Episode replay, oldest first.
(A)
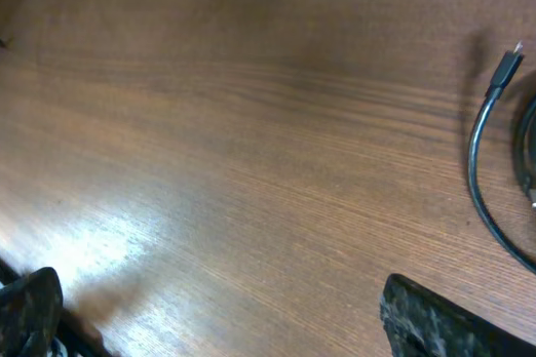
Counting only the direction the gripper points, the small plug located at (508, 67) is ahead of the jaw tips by 142mm.
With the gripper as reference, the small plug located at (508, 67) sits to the right.
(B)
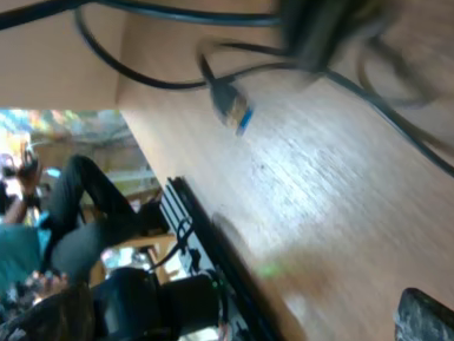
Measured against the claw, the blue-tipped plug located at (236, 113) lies left.
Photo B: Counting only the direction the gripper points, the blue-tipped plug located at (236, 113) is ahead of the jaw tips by 368mm.
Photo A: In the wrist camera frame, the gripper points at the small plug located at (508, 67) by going up.
